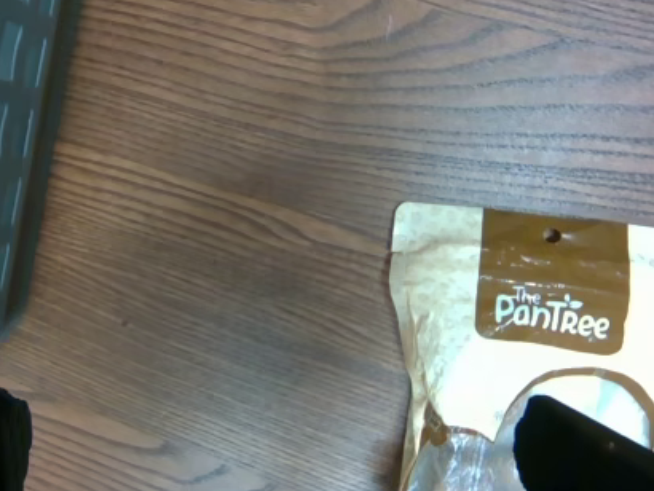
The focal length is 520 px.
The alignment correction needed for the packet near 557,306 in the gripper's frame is 139 millimeters right and 67 millimeters down.
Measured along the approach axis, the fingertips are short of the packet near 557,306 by 136 millimeters.
